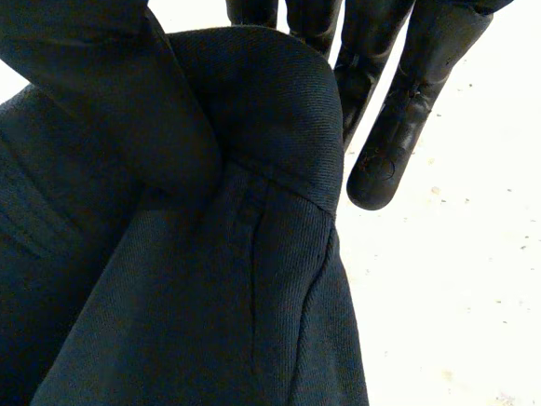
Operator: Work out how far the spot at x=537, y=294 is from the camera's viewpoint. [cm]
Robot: 51.1
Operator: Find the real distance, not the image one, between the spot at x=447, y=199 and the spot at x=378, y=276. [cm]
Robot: 15.8
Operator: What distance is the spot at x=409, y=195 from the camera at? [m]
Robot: 0.590
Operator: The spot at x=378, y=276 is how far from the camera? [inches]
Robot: 23.3
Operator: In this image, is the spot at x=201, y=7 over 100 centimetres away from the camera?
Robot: No
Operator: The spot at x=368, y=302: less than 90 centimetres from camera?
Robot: Yes
